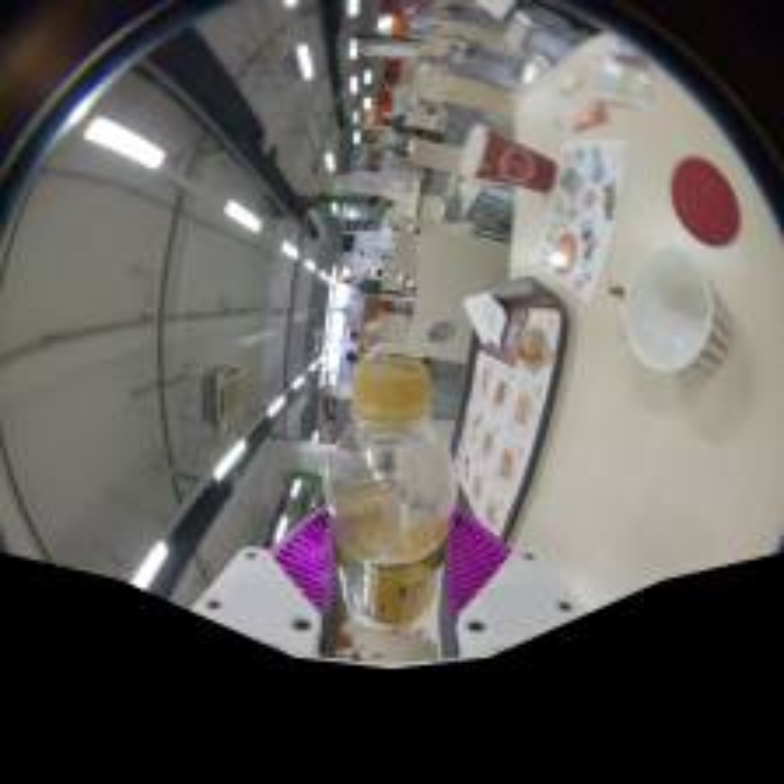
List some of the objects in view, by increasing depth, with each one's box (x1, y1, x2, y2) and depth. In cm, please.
- red paper cup: [462, 126, 556, 192]; 28.1 cm
- white crumpled napkin: [466, 294, 508, 346]; 48.7 cm

